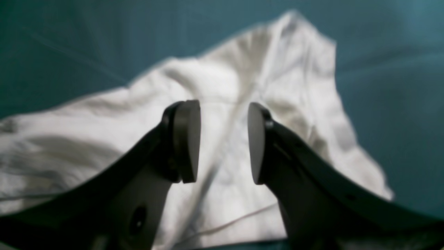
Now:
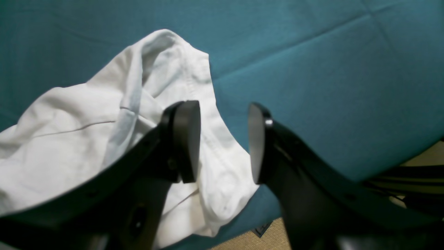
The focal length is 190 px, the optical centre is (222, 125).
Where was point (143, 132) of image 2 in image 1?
hidden
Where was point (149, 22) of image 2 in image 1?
[266, 6]
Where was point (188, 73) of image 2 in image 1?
[309, 64]
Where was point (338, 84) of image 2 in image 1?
out of view
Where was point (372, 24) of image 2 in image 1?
out of view
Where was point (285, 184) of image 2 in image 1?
on the gripper
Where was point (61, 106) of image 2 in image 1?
[177, 78]
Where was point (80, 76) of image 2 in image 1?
[191, 53]
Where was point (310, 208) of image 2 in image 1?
on the gripper
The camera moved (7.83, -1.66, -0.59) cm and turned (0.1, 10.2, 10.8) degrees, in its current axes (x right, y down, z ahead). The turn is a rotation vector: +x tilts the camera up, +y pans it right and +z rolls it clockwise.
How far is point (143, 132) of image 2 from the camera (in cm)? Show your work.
In image 1: hidden, so can't triangulate
Depth ≈ 19.1 cm
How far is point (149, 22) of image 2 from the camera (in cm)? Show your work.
In image 1: (266, 6)
Lens distortion: small
Corrected for the turn = (266, 6) rotated by (-0.1, -10.2, -10.8) degrees = (209, 5)
Shift in x = 209 − 149 = 60 px
Pixels from centre = 209 − 222 = -13 px
Depth = (focal length × move right − pixels from centre × move ahead) ÷ shift = (190 × 7.83 − (-13) × (-0.59)) ÷ 60 = (1487.7 − 7.67) ÷ 60 = 1480.03 ÷ 60 = 24.7 cm
